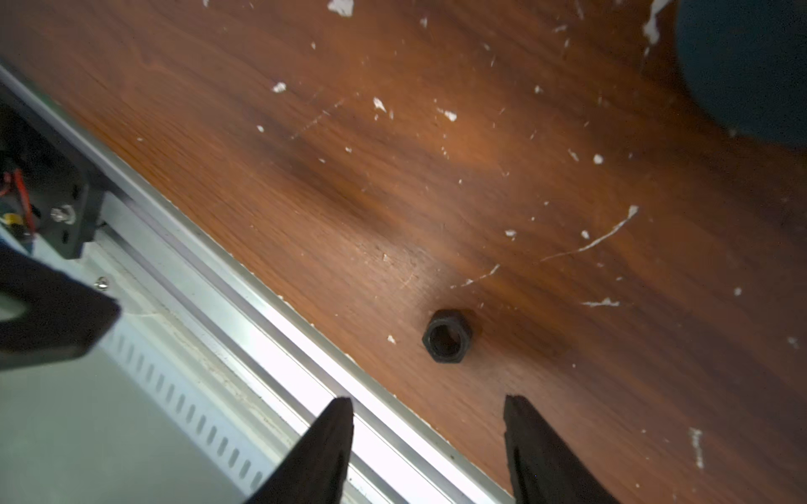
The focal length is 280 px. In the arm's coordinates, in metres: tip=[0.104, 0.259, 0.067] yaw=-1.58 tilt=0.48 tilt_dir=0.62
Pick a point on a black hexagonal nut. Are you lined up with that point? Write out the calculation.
Black hexagonal nut: pixel (446, 337)
Where the gripper would land: (453, 364)
Offset right in the picture ~ -0.005 m
Offset up in the picture ~ 0.010 m
Picture right, in the arm's axes = (cos(yaw), sin(yaw)) = (cos(-1.58), sin(-1.58)) = (-0.009, -1.000)
Picture up, in the arm's axes = (-sin(yaw), cos(yaw)) = (1.000, -0.009)
Move = offset right * picture right + offset up * picture up = -0.005 * (-0.009, -1.000) + 0.010 * (1.000, -0.009) = (0.010, 0.005) m
Target = tip + move = (0.104, 0.259) + (0.010, 0.005) = (0.114, 0.264) m
Distance to move = sqrt(0.010**2 + 0.005**2) = 0.011 m
Lined up (within 0.02 m)? 0.011 < 0.02, so yes
